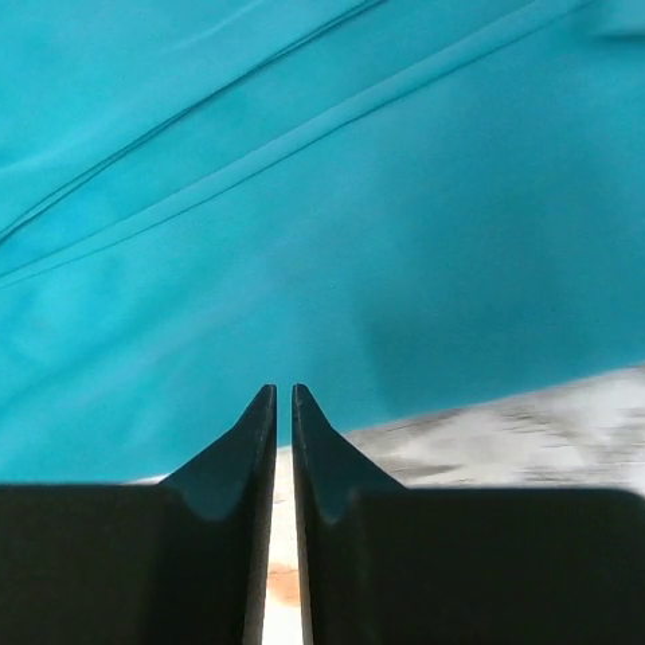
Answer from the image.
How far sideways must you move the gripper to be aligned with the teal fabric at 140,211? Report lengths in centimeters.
Just about 5.6cm left.
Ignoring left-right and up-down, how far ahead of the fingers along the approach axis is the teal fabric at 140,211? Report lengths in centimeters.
Around 8.4cm to go.
